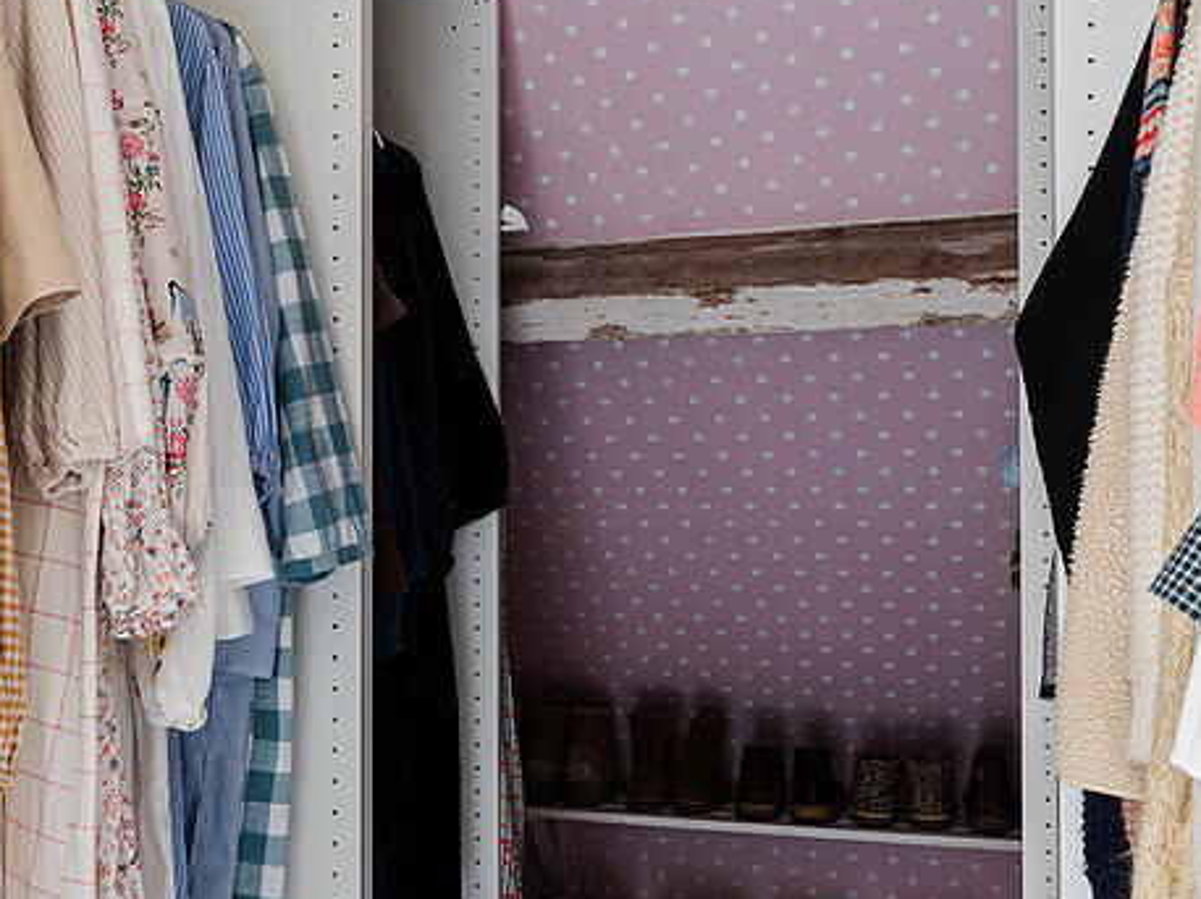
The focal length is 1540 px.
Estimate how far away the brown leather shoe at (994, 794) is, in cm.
280.7
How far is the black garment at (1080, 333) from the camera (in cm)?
113.8
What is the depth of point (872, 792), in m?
2.885
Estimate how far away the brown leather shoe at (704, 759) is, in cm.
301.6
